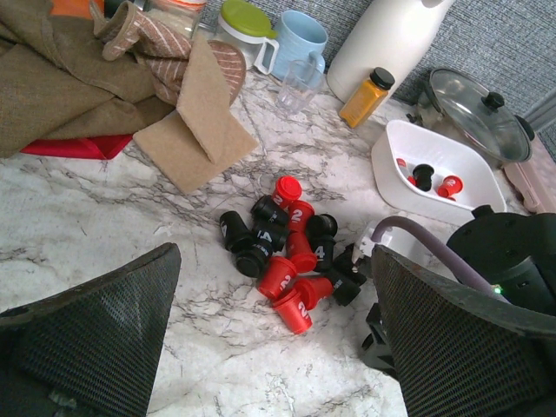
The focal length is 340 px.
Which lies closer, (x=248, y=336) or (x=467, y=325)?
(x=467, y=325)

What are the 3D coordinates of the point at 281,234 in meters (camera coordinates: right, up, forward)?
(0.005, -0.029, 0.407)

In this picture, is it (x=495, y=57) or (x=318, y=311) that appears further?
(x=495, y=57)

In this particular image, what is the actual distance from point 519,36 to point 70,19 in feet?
2.802

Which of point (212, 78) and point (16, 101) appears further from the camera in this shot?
point (212, 78)

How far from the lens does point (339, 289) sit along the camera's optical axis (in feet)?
1.329

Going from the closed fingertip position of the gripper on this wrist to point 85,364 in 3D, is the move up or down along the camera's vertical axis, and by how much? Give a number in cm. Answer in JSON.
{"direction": "down", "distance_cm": 1.9}

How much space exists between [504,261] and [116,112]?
394 mm

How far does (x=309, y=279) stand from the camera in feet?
1.282

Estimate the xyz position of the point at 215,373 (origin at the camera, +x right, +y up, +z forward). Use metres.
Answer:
(-0.060, -0.157, 0.326)

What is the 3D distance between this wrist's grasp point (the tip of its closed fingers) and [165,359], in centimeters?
22.7

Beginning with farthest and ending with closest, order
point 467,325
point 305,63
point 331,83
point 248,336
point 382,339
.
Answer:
point 331,83 → point 305,63 → point 248,336 → point 382,339 → point 467,325

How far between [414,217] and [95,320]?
0.560 meters

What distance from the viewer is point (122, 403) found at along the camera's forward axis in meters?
0.099

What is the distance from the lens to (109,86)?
373 mm

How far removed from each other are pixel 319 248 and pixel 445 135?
0.427m

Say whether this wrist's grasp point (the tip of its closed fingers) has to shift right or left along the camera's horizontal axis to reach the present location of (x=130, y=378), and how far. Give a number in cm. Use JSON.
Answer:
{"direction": "left", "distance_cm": 3.9}

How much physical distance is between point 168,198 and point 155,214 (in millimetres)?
26

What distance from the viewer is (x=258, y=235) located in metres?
0.404

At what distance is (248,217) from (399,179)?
9.46 inches

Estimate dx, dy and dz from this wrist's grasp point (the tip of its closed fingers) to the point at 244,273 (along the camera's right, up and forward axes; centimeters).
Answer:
(-3.1, -5.4, 23.5)

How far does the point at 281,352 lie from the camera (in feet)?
1.187

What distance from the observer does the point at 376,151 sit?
584mm

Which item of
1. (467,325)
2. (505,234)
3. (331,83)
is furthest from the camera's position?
(331,83)

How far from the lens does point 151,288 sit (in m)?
0.119

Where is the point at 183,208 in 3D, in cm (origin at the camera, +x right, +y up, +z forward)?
(-11.2, 0.1, 40.4)

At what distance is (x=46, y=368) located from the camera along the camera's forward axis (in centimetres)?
6.7
